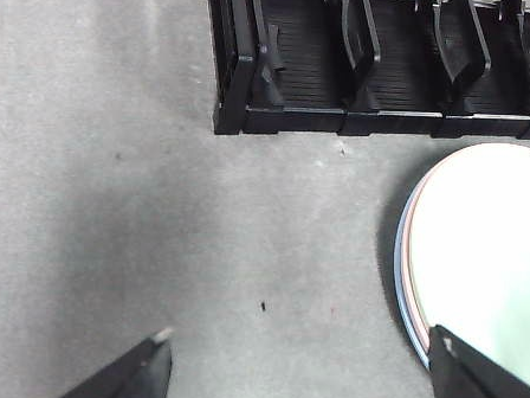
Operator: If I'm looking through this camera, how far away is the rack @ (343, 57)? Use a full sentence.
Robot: Along the camera's viewing axis, the rack @ (343, 57) is 38.0 centimeters out.
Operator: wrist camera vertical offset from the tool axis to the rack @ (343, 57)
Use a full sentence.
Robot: The end-effector-frame vertical offset from the gripper line to the rack @ (343, 57) comes out to 4.2 centimeters up.
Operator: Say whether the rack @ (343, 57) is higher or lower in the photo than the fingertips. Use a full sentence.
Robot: In the photo, the rack @ (343, 57) appears higher than the fingertips.
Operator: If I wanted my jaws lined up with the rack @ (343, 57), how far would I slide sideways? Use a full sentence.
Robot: To line the gripper up with the rack @ (343, 57), it needs to move 2.9 centimeters right.
